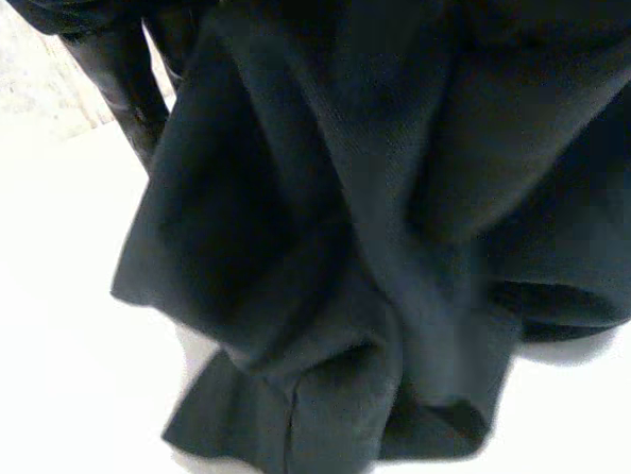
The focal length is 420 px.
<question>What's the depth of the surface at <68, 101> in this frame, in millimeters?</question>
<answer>617</answer>
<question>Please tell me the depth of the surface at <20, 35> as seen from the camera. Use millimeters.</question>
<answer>562</answer>
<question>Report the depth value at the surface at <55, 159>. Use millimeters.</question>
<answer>543</answer>
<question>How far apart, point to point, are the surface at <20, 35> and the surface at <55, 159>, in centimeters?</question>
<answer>18.0</answer>
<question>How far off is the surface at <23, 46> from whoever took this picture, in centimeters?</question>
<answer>56.7</answer>
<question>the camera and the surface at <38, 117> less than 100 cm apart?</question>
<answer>yes</answer>
